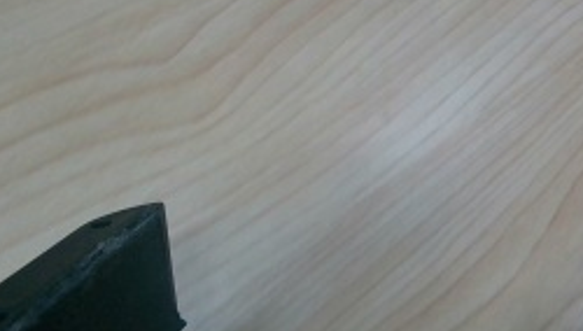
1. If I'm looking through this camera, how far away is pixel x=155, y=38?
Around 16.3 centimeters
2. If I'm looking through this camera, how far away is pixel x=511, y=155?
Around 12.9 centimeters
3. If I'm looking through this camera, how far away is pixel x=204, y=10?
Around 16.8 centimeters
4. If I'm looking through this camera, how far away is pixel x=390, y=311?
Around 11.0 centimeters
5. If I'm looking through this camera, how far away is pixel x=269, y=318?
Around 11.3 centimeters
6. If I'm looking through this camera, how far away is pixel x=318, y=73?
Around 15.0 centimeters
